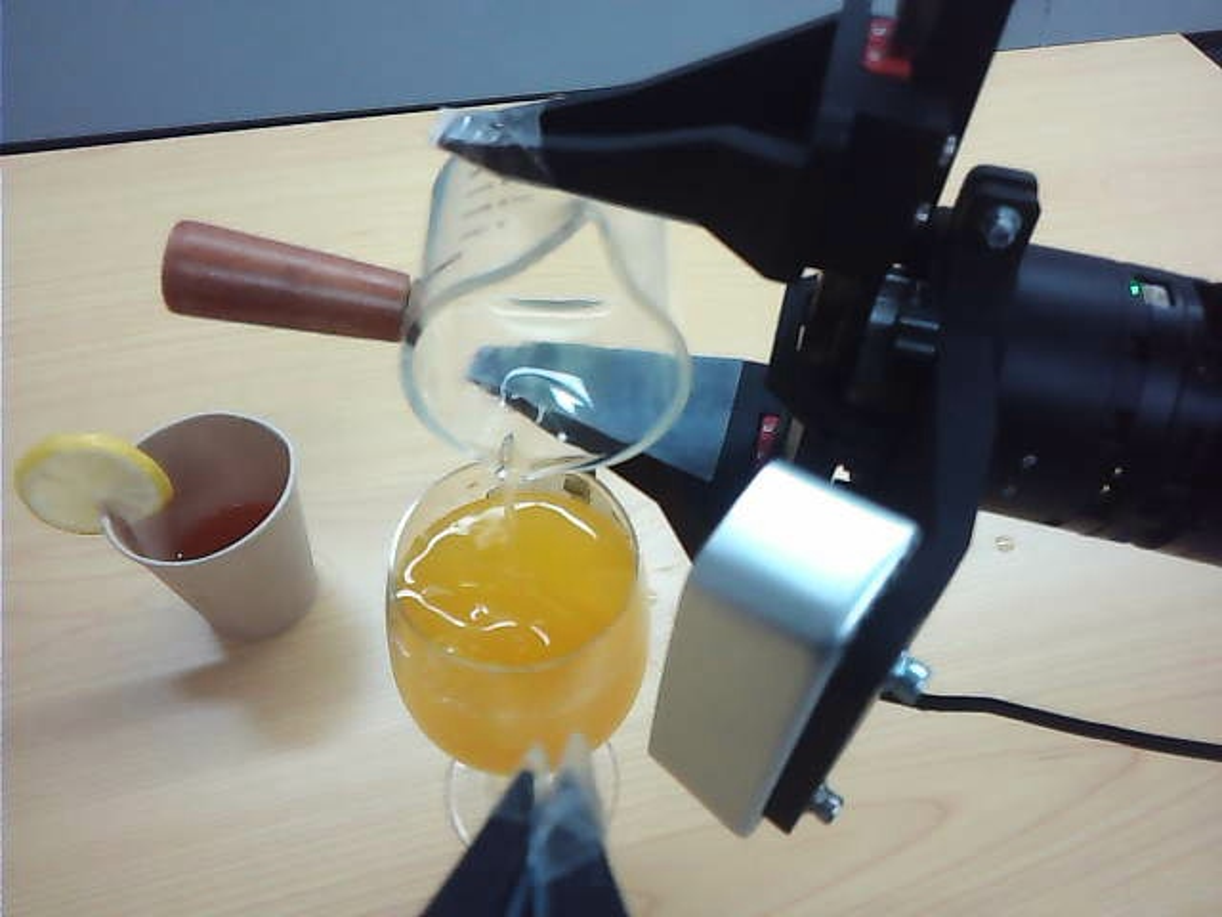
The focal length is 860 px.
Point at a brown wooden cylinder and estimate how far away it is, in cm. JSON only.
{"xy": [287, 283], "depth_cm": 17.1}
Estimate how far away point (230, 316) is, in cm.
17.4
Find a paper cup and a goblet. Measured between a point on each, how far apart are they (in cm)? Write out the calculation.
Paper cup: at (222, 528), depth ≈ 41.3 cm
Goblet: at (510, 629), depth ≈ 22.6 cm
Gap across the image ≈ 16.2 cm
Depth gap = 41.3 - 22.6 = 18.7 cm
Total distance = sqrt(gap across the image^2 + depth gap^2) = sqrt(16.2^2 + 18.7^2) = 24.7 cm
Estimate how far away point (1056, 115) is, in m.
0.729
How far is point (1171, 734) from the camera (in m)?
0.415
